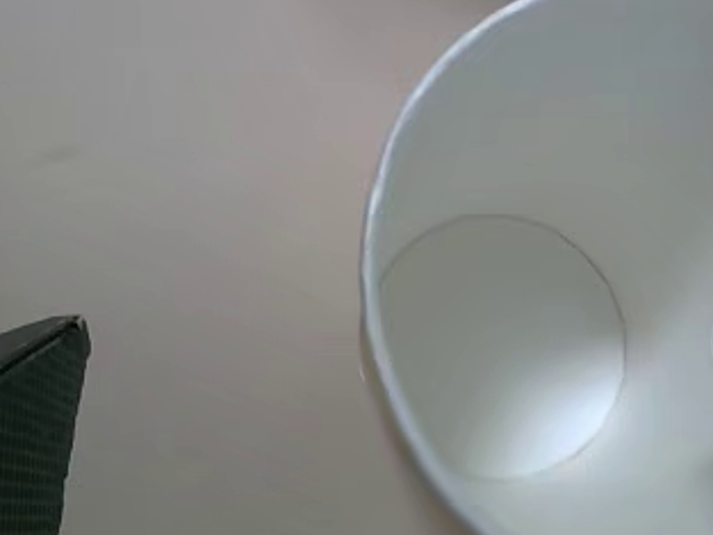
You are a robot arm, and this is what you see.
Is pixel (x=693, y=10) at a shallower depth than pixel (x=206, y=158)? Return a boolean.
Answer: True
Depth estimate for pixel (x=105, y=146), please.
Answer: Roughly 7.3 inches.
Let me know the depth of pixel (x=340, y=429).
Answer: Roughly 7.2 inches.
Give me the range from the camera to pixel (x=181, y=21).
Answer: Roughly 7.5 inches.
I need the actual distance from pixel (x=5, y=303) to pixel (x=693, y=10), not the on-screen one.
Answer: Roughly 5.3 inches.
